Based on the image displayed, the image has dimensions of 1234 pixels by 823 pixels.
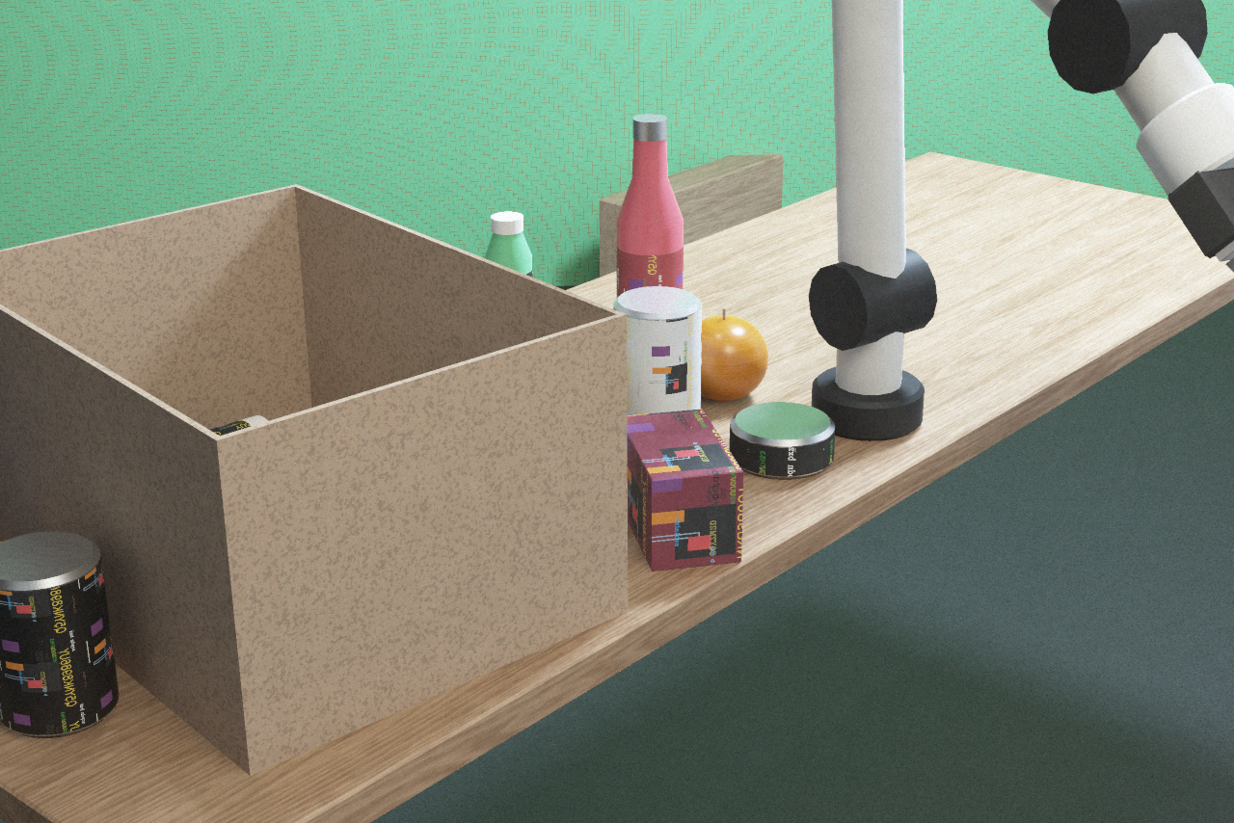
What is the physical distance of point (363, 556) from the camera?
1.13m

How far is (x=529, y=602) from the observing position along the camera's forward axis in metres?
1.23

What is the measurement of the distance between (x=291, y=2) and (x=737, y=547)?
2.87 metres

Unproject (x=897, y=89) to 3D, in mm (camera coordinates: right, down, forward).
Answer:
(222, -256, 1483)

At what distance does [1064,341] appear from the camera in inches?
69.62

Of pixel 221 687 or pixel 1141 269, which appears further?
pixel 1141 269

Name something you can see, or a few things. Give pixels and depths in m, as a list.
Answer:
- can (661, 349): 1.538 m

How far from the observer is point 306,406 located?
5.105ft

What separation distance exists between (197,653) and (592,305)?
1.102ft

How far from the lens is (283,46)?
156.97 inches

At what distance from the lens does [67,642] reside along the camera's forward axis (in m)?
1.13

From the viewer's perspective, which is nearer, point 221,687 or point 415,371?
point 221,687

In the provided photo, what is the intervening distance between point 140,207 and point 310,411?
10.472 ft

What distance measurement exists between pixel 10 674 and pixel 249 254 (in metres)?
0.45

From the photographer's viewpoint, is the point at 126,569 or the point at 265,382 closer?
the point at 126,569

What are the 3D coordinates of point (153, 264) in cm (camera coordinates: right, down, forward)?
(-35.2, -11.2, 142.3)

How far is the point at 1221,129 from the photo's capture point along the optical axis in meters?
1.21

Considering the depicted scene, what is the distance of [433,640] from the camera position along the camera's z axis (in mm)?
1185
